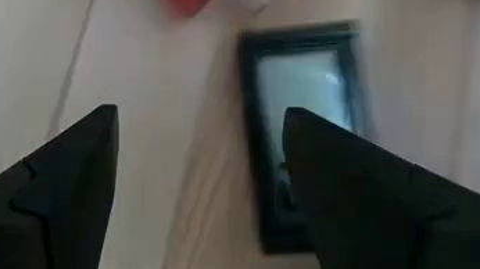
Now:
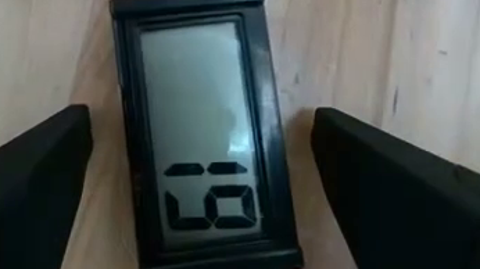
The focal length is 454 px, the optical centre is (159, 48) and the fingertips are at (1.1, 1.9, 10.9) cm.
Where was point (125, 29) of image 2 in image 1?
[248, 55]
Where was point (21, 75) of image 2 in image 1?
[162, 92]
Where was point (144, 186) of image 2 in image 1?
[263, 177]
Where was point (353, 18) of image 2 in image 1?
[434, 48]
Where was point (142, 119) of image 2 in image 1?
[261, 125]
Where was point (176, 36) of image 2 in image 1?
[288, 61]
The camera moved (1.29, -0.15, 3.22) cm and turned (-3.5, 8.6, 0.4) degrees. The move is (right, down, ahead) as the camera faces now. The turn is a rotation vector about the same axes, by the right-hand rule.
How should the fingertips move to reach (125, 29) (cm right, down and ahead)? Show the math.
Same point in image 1: (248, 55)
Lens distortion: small
Without the rotation = (248, 55) rotated by (3.5, -8.6, -0.4) degrees = (179, 27)
Parallax in x = 179 - 125 = 54 px
Pixels from centre = 179 - 159 = 20 px
Depth = (focal length * move right - pixels from centre * move ahead) / parallax = (454 * 1.29 - 20 * 3.22) / 54 = (585.66 - 64.4) / 54 = 521.26 / 54 = 9.7 cm
Right of the camera = (x - centre x) * depth / focal length = (125 - 159) * 9.7 / 454 = -0.7 cm
Down from the camera = (y - centre y) * depth / focal length = (29 - 48) * 9.7 / 454 = -0.4 cm
Offset = (right, down, depth) - fingertips = (-0.7, -0.4, 9.7) - (1.1, 1.9, 10.9) = (-1.8, -2.3, -1.2) cm
Is that point where the fingertips would close? no
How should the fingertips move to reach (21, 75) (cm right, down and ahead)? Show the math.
Same point in image 1: (162, 92)
Lens distortion: small
Without the rotation = (162, 92) rotated by (3.5, -8.6, -0.4) degrees = (94, 65)
Parallax in x = 94 - 21 = 73 px
Pixels from centre = 94 - 159 = -65 px
Depth = (focal length * move right - pixels from centre * move ahead) / parallax = (454 * 1.29 - (-65) * 3.22) / 73 = (585.66 - (-209.3)) / 73 = 794.96 / 73 = 10.9 cm
Right of the camera = (x - centre x) * depth / focal length = (21 - 159) * 10.9 / 454 = -3.3 cm
Down from the camera = (y - centre y) * depth / focal length = (75 - 48) * 10.9 / 454 = 0.6 cm
Offset = (right, down, depth) - fingertips = (-3.3, 0.6, 10.9) - (1.1, 1.9, 10.9) = (-4.4, -1.3, 0.0) cm
Is that point where the fingertips would close? maybe
